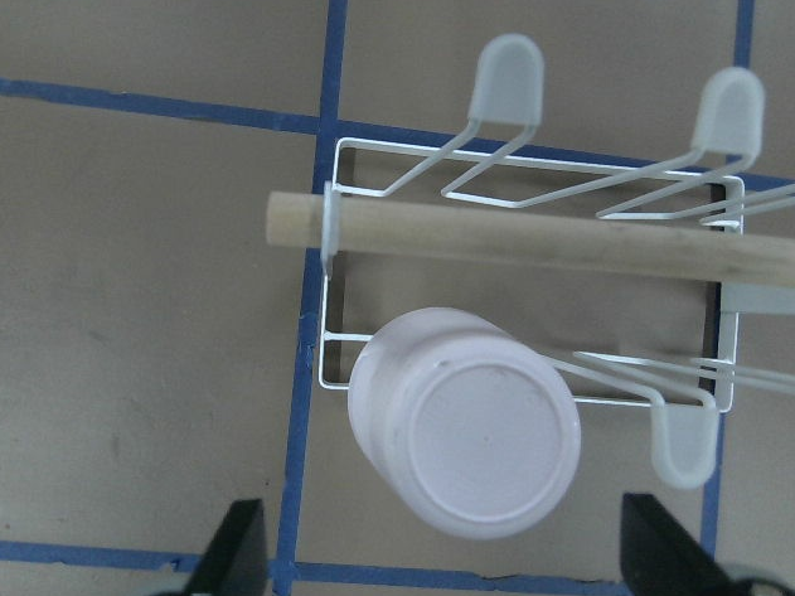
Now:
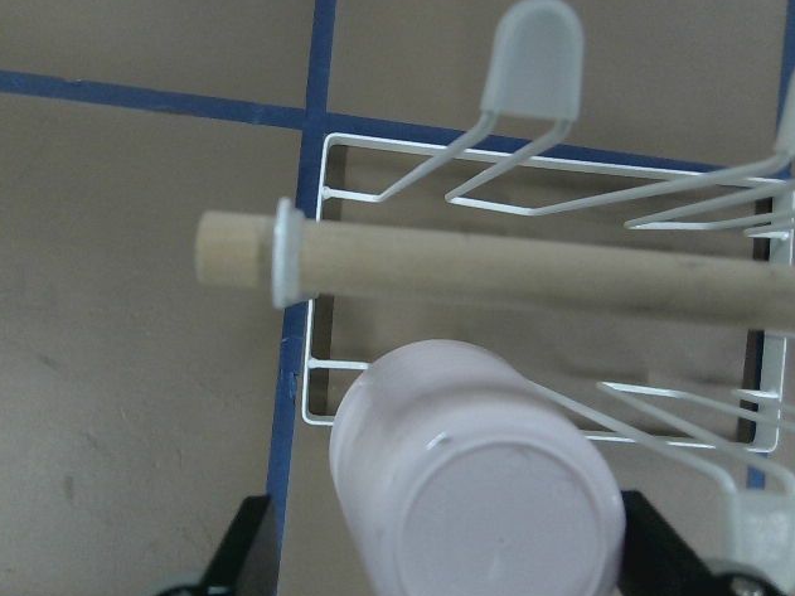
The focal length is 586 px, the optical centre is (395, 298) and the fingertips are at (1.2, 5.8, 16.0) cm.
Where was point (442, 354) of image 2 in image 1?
[440, 314]
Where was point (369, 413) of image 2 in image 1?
[384, 357]
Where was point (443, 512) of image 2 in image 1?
[444, 416]
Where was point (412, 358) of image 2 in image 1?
[416, 317]
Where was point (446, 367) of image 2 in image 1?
[444, 320]
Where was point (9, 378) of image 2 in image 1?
[62, 351]
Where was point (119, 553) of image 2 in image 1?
[159, 504]
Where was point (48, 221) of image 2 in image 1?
[97, 214]
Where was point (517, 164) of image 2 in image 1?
[495, 162]
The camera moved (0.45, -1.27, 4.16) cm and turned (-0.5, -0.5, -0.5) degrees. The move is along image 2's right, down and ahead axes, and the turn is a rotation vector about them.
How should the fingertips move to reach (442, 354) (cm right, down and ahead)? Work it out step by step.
Same point in image 1: (440, 314)
Lens distortion: small
With the camera's turn undone = (440, 314) rotated by (0.5, 0.5, 0.5) degrees = (445, 309)
Disparity in y = 309 - 354 = -45 px
Pixels from centre = 309 - 298 = 11 px
Depth = (focal length * move down - pixels from centre * move ahead) / disparity = (586 * (-1.27) - 11 * 4.16) / (-45) = (-744.22 - 45.76) / (-45) = -789.98 / (-45) = 17.6 cm
Right of the camera = (x - centre x) * depth / focal length = (442 - 395) * 17.6 / 586 = 1.4 cm
Down from the camera = (y - centre y) * depth / focal length = (354 - 298) * 17.6 / 586 = 1.7 cm
Offset = (right, down, depth) - fingertips = (1.4, 1.7, 17.6) - (1.2, 5.8, 16.0) = (0.2, -4.1, 1.6) cm
Between the fingers? no
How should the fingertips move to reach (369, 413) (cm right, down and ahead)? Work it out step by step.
Same point in image 1: (384, 357)
Lens distortion: small
With the camera's turn undone = (384, 357) rotated by (0.5, 0.5, 0.5) degrees = (389, 352)
Disparity in y = 352 - 413 = -61 px
Pixels from centre = 352 - 298 = 54 px
Depth = (focal length * move down - pixels from centre * move ahead) / disparity = (586 * (-1.27) - 54 * 4.16) / (-61) = (-744.22 - 224.64) / (-61) = -968.86 / (-61) = 15.9 cm
Right of the camera = (x - centre x) * depth / focal length = (369 - 395) * 15.9 / 586 = -0.7 cm
Down from the camera = (y - centre y) * depth / focal length = (413 - 298) * 15.9 / 586 = 3.1 cm
Offset = (right, down, depth) - fingertips = (-0.7, 3.1, 15.9) - (1.2, 5.8, 16.0) = (-1.9, -2.7, -0.1) cm
Between the fingers? no
